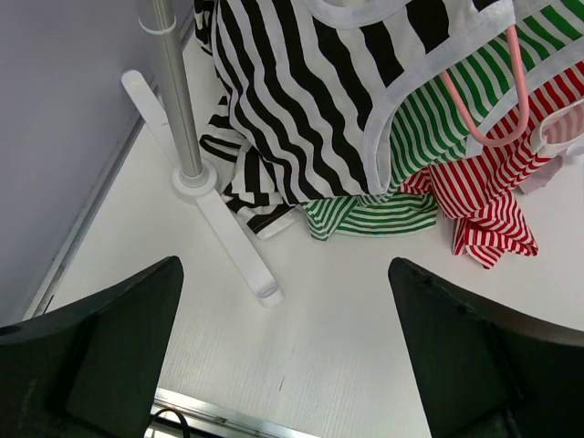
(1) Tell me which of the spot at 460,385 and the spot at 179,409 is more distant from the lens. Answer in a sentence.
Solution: The spot at 179,409 is farther.
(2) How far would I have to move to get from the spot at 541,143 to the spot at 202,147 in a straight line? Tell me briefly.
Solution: Just about 0.393 metres.
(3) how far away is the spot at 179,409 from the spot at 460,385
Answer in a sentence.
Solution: The distance is about 0.376 metres.
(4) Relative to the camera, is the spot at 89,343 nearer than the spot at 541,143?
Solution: yes
